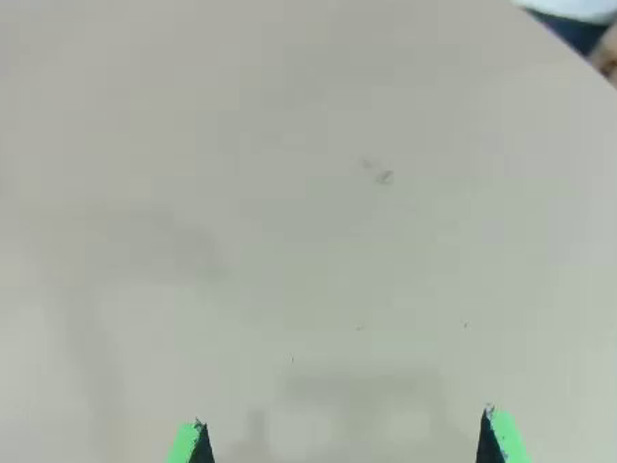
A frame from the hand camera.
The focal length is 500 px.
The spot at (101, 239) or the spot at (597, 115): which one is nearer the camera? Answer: the spot at (101, 239)
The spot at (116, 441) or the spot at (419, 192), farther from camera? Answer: the spot at (419, 192)
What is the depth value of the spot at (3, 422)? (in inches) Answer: 9.2 inches
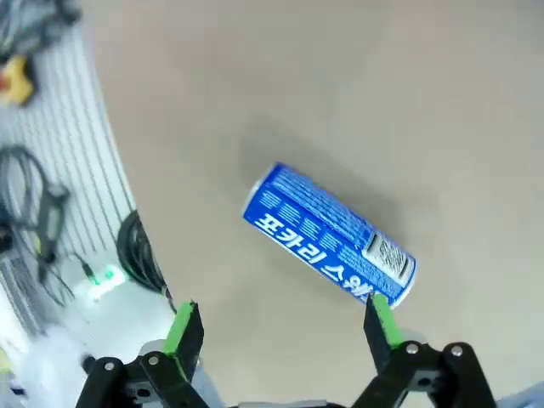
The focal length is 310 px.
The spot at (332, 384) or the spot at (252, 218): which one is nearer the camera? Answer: the spot at (252, 218)
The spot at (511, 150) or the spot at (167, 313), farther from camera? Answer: the spot at (167, 313)
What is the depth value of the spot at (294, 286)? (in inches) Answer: 11.0 inches
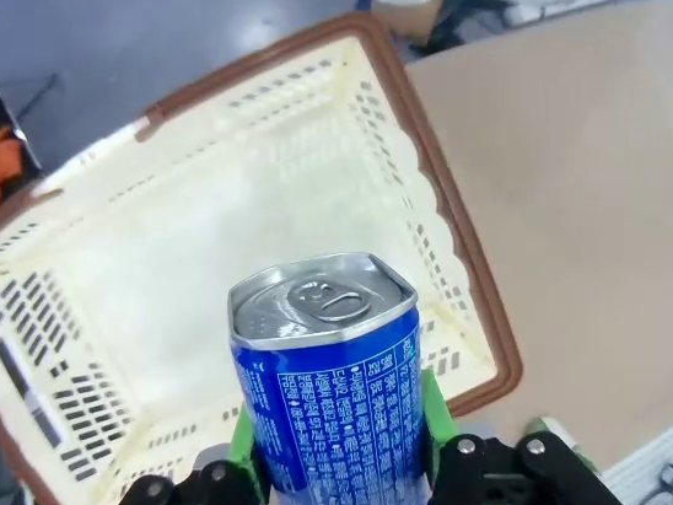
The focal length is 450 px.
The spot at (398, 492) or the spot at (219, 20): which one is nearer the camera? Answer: the spot at (398, 492)
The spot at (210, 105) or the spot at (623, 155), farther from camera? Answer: the spot at (623, 155)
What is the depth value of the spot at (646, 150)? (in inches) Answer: 17.9 inches
